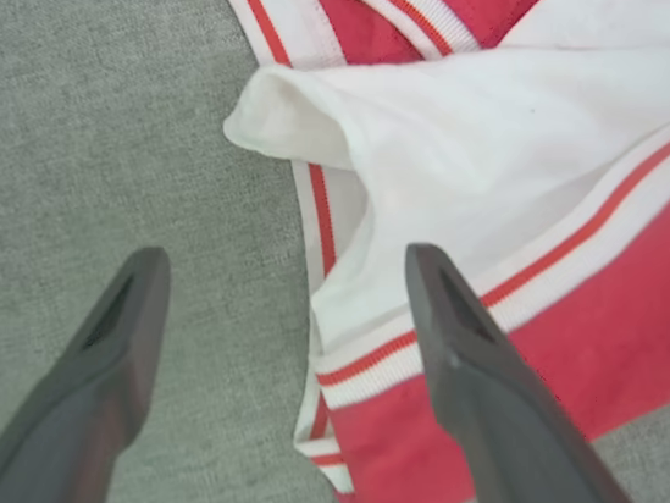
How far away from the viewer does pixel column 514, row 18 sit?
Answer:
6.9 inches
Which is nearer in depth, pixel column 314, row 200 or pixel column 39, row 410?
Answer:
Pixel column 39, row 410
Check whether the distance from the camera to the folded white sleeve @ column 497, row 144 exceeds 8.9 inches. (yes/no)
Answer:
No
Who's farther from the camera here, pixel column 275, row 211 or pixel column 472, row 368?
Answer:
Pixel column 275, row 211
